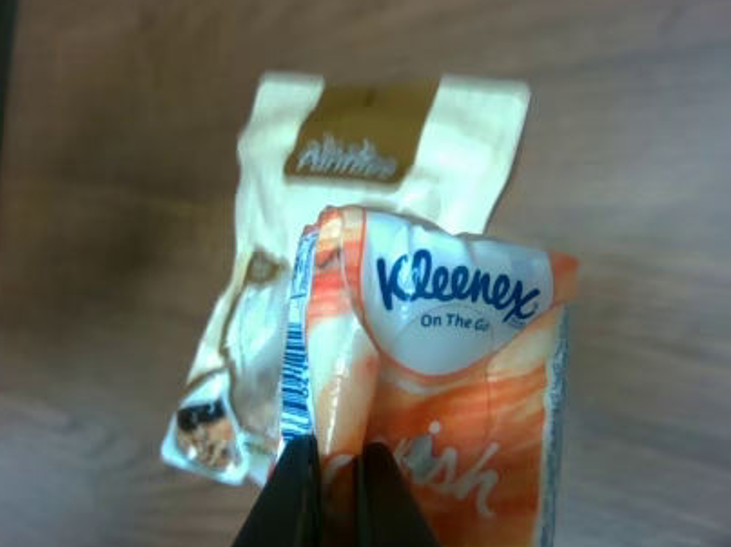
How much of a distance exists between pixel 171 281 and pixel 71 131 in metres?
0.148

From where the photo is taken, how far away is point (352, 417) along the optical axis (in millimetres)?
85

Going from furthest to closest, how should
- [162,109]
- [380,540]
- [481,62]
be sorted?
[162,109] → [481,62] → [380,540]

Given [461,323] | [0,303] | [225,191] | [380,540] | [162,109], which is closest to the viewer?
[380,540]

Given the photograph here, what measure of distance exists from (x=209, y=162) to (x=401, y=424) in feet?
0.988

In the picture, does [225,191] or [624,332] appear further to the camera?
[225,191]

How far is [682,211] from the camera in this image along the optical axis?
9.77 inches

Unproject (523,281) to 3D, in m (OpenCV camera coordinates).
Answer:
(0.026, 0.001, 0.097)

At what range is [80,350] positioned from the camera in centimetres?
40.4

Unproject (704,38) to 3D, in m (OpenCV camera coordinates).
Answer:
(0.142, -0.098, 0.246)

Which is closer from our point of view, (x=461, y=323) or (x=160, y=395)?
(x=461, y=323)

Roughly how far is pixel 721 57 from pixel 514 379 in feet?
0.721

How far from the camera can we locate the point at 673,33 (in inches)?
9.89

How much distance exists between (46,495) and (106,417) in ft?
0.283

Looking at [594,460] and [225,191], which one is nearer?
[594,460]

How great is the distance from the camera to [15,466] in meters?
0.432

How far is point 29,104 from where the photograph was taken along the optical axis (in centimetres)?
43.8

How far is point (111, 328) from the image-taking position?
392 mm

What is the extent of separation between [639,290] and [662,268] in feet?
0.043

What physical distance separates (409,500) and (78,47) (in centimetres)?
44.9

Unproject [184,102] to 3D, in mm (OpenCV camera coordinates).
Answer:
(-116, -110, 370)

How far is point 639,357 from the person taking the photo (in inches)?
10.00

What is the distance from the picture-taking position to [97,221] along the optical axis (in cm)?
40.0
